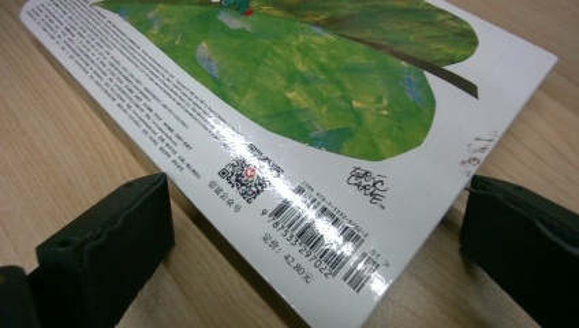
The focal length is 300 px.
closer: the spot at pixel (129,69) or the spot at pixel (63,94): The spot at pixel (129,69)
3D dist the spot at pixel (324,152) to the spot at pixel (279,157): 0.5 in
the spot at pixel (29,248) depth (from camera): 3.7 in
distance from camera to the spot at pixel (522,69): 3.8 in
